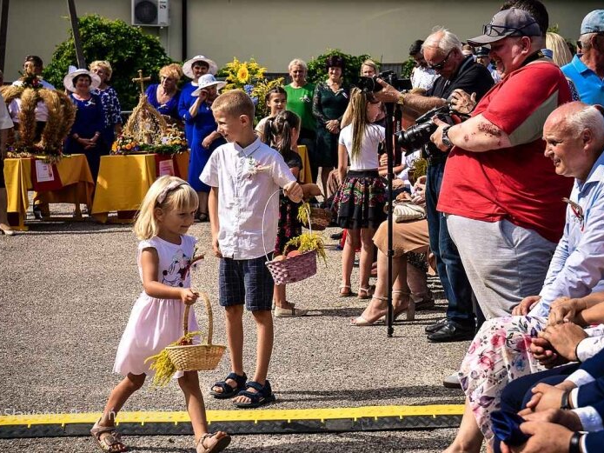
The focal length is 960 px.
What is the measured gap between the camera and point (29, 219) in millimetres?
13750

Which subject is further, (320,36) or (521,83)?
(320,36)

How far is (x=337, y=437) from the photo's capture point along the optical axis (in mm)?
4963

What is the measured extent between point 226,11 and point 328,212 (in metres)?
22.2

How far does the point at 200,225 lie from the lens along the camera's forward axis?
1279 centimetres

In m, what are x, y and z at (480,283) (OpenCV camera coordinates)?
(0.95, 0.31, 5.09)

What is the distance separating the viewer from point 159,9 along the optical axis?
27.7 m

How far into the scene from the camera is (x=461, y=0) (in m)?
28.8

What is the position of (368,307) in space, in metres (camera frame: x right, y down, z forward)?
(0.52, 0.64, 7.58)

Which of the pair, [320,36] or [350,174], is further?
[320,36]

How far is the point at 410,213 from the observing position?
7.49 meters

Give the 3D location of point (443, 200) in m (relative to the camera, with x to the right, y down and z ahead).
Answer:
(0.78, -0.14, 5.24)

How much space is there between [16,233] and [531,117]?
8963 mm

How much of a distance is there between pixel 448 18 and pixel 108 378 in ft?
79.7

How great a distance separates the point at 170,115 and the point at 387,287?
25.6ft

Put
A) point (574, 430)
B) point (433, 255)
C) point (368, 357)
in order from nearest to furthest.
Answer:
point (574, 430) < point (368, 357) < point (433, 255)

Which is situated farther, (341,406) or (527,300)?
(341,406)

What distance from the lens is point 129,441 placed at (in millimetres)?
4970

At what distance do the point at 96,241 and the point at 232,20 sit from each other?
57.1ft

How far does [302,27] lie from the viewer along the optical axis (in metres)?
28.2

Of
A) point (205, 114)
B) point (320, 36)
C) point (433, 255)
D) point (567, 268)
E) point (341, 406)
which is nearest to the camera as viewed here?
point (567, 268)

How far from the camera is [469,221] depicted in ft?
16.6

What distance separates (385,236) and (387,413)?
7.64 ft
